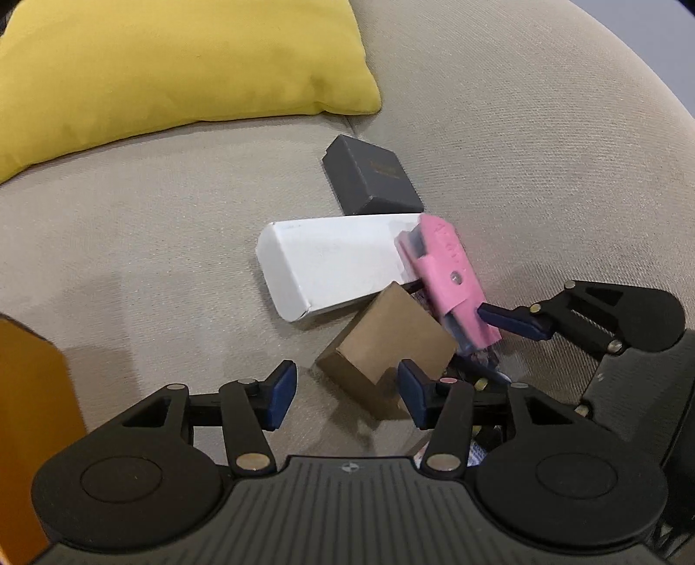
What is the distance between the camera and the spot at pixel (263, 61)? Roughly 21.2 centimetres.
Check: the spot at pixel (422, 144) nearer than 59 centimetres to camera? Yes.
Which of the spot at pixel (603, 211) and the spot at pixel (291, 86) is at the greater distance from the camera? The spot at pixel (291, 86).
